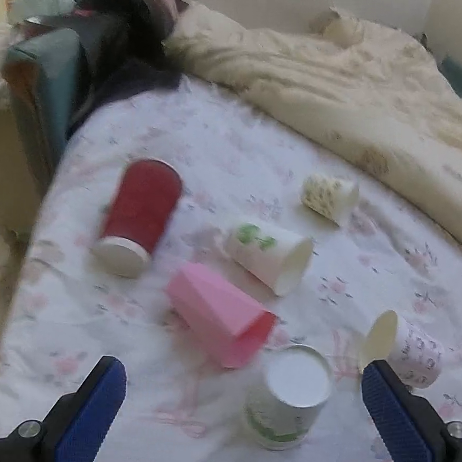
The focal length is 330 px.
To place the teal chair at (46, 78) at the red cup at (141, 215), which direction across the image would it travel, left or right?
right

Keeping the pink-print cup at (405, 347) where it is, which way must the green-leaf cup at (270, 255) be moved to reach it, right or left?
right

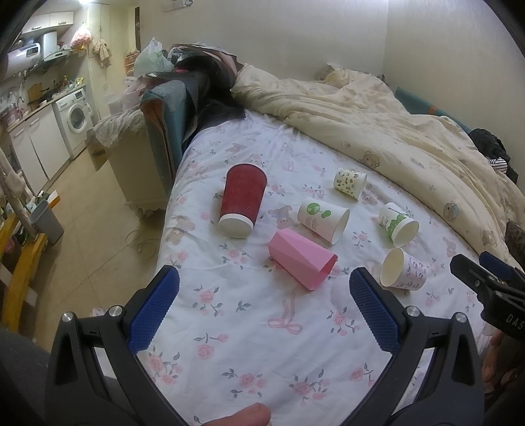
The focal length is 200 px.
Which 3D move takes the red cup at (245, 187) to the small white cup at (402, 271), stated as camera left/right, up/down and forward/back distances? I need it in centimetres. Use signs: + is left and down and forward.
(-24.7, 13.7, -11.5)

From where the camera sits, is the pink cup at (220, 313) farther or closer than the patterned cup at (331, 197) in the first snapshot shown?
closer

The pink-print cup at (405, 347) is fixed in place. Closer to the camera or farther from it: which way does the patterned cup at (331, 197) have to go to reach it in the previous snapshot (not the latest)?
closer

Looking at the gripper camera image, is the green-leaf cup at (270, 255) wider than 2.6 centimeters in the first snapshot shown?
Yes

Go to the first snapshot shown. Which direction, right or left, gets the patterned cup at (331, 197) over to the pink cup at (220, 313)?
left

